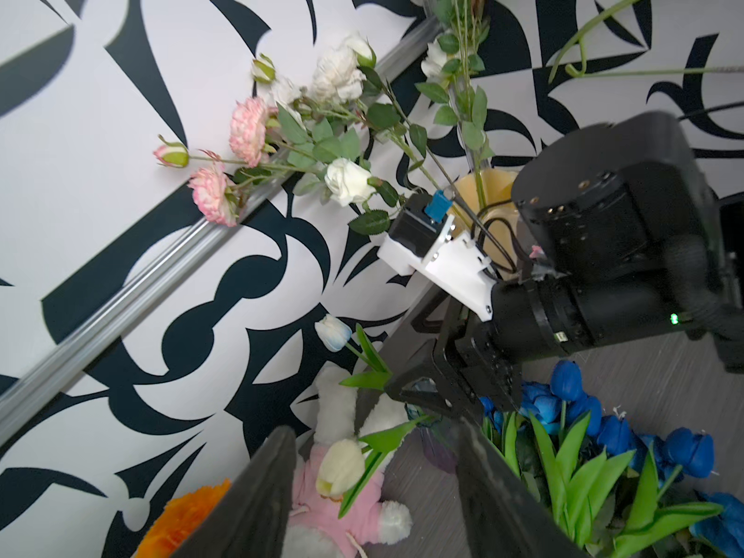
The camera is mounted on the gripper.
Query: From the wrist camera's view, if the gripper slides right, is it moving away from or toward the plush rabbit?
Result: away from
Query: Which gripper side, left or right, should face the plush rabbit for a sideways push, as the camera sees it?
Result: left
